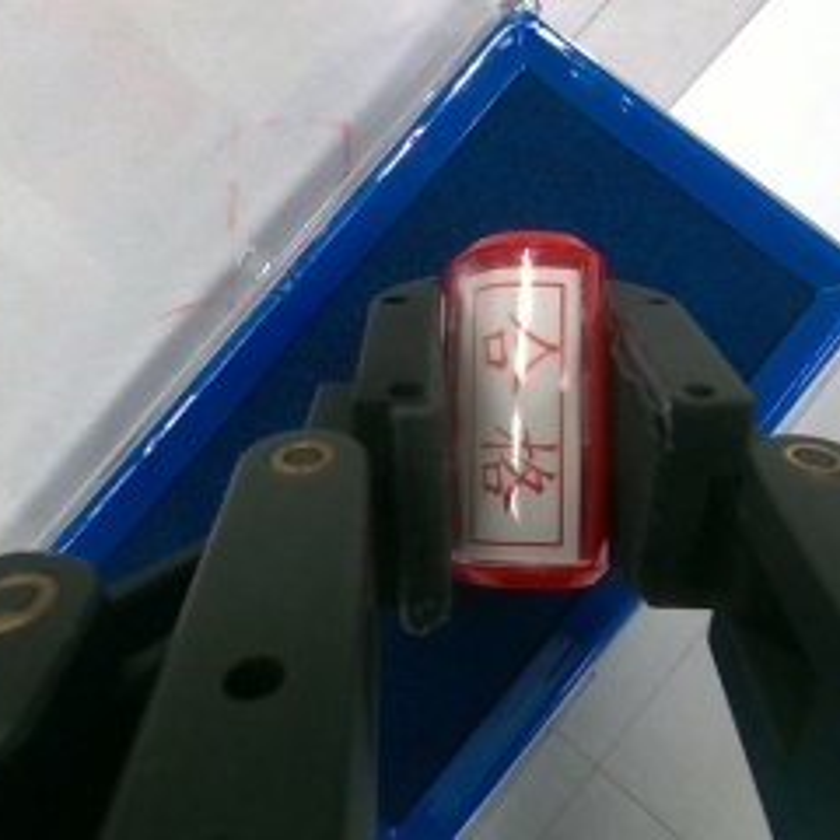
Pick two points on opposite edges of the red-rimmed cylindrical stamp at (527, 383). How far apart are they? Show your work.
True size ≈ 4.8 cm
Edges: (522, 232), (534, 585)
Size in the image = √((534 - 522)² + (585 - 232)²) = 353 px
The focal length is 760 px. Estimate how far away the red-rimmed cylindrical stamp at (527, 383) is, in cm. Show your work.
Distance from the camera = focal length · true size / size in the image = 760 · 4.8 / 353 = 10.3 cm
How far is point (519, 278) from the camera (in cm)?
10.3
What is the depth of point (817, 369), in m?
0.131
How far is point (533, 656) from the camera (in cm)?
12.7
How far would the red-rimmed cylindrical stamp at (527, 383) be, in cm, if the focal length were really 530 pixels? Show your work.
Distance from the camera = focal length · true size / size in the image = 530 · 4.8 / 353 = 7.2 cm
